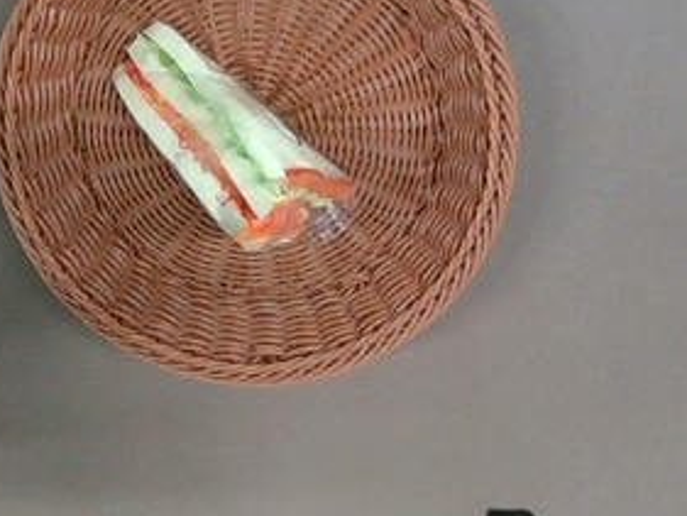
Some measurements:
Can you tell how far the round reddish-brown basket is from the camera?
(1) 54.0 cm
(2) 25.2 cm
1

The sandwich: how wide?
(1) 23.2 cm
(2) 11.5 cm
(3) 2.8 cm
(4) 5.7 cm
4

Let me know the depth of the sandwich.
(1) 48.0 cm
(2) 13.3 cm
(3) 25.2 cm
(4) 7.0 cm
1

